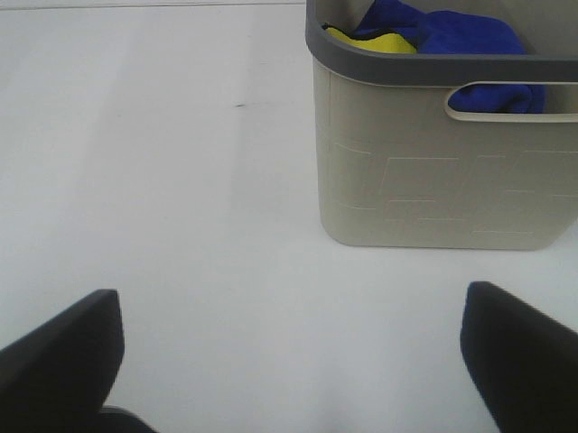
Give the depth of the blue cloth relative to the camera. Round it.
45 centimetres
At which pixel can you see the yellow cloth, and how far away, in cm?
(x=379, y=40), 48 centimetres
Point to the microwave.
I can't find the microwave in this picture.
